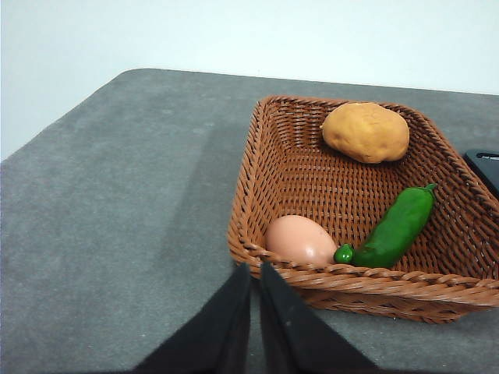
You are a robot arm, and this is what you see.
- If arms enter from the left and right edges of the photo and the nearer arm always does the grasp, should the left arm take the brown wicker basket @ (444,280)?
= no
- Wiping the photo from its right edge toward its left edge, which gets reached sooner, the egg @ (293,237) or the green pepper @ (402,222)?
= the green pepper
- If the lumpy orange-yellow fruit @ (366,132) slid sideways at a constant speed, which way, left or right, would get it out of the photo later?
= left
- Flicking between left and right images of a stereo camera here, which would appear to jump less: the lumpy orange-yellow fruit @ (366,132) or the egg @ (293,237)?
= the lumpy orange-yellow fruit
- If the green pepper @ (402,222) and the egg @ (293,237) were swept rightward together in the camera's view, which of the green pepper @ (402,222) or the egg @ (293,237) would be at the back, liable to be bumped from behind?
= the egg
